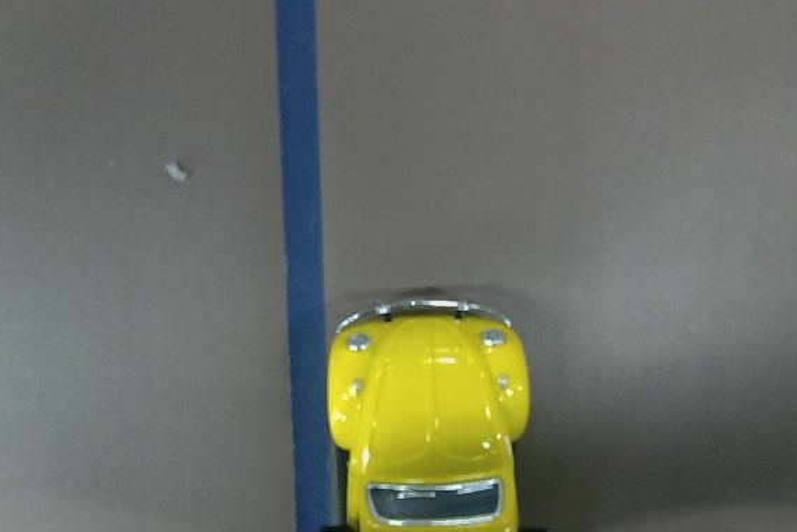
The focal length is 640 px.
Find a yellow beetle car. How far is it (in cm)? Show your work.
Position in the image: (427, 378)
Opposite edges: (347, 483), (513, 483)
Apparent size = 513 - 347 = 166 px
Physical size ≈ 3.7 cm
Depth = focal length · physical size / apparent size = 640 · 3.7 / 166 = 14.3 cm
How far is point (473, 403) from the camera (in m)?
0.14
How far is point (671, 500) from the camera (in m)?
0.18
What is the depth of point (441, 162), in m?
0.17
